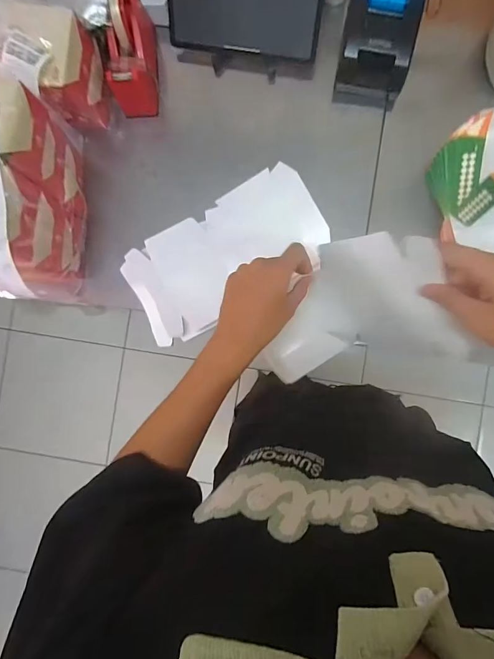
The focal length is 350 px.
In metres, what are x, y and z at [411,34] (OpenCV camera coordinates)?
(0.255, -0.449, 0.550)

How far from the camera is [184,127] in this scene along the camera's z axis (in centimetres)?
71.6

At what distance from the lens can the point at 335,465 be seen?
1.986 feet

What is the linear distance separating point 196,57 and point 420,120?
0.510 m

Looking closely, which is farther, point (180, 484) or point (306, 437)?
point (306, 437)

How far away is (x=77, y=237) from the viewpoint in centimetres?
63.1

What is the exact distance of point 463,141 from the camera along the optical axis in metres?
0.499

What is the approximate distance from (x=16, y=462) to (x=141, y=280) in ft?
5.117

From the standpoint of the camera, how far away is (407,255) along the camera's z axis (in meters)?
0.342

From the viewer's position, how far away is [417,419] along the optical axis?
0.558 metres

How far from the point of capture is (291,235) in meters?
0.603

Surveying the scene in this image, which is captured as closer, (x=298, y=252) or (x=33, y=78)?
(x=298, y=252)

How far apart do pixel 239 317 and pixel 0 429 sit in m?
1.695

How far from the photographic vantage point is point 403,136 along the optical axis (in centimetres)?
84.3

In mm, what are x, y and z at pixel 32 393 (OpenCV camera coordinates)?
(-1000, 310, 1728)

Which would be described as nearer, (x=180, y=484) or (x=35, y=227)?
(x=180, y=484)

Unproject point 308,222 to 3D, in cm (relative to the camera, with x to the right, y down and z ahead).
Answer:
(10.6, -17.5, 59.3)

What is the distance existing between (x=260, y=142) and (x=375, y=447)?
61.6 cm

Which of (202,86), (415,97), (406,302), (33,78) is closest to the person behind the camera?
(406,302)

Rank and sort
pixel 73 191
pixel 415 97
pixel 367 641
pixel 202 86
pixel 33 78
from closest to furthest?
pixel 367 641
pixel 33 78
pixel 73 191
pixel 202 86
pixel 415 97

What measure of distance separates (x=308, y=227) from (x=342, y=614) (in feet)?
1.748

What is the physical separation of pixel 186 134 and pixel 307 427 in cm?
61.0

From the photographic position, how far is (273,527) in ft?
0.826
